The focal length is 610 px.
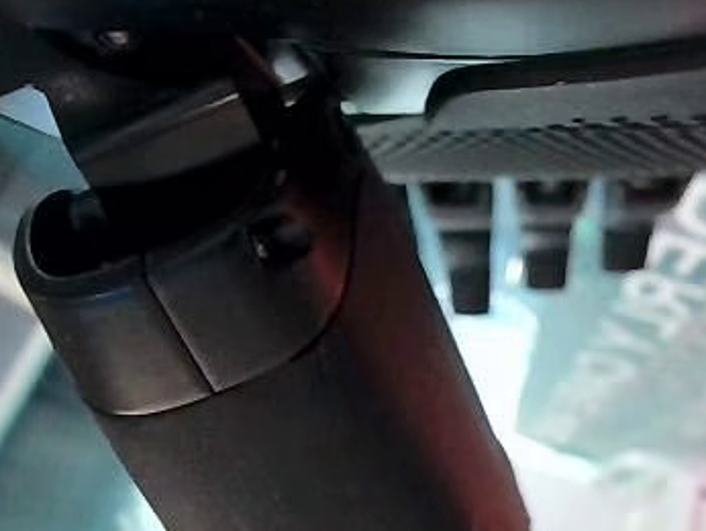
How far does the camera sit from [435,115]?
65mm

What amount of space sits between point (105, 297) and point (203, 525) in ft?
0.09

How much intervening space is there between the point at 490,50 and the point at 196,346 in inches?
1.44

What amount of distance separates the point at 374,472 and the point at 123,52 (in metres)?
0.04

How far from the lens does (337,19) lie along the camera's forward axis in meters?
0.05

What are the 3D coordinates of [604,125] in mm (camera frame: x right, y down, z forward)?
(26, -14, 63)

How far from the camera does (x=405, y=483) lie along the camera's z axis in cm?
6.3

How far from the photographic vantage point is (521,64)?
0.05m

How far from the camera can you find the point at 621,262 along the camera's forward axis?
5.82 inches

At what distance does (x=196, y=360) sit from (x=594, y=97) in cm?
4.4

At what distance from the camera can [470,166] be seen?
81mm

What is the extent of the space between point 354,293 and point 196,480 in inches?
1.03

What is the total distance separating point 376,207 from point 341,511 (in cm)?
3.2

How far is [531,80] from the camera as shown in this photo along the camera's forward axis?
5.5cm

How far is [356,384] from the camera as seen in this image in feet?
0.20

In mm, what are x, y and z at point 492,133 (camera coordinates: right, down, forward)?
(15, -14, 69)

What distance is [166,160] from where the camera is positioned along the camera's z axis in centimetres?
5.8

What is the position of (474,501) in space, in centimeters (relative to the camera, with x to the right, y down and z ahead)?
(1.4, 2.8, 6.8)
